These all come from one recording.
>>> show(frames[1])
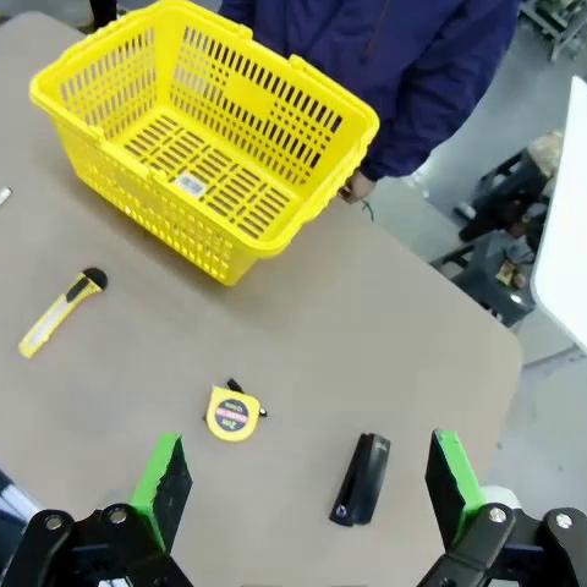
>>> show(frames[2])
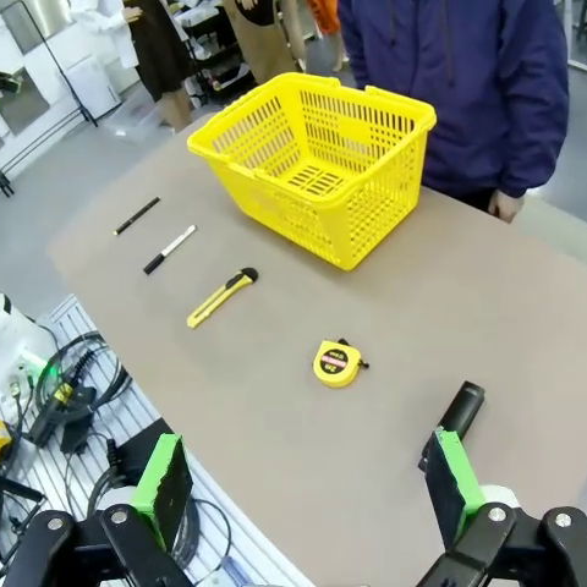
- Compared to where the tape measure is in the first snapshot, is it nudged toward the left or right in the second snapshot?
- right
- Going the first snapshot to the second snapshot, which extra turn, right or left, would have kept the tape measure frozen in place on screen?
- right
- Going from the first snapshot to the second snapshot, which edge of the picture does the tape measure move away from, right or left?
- left
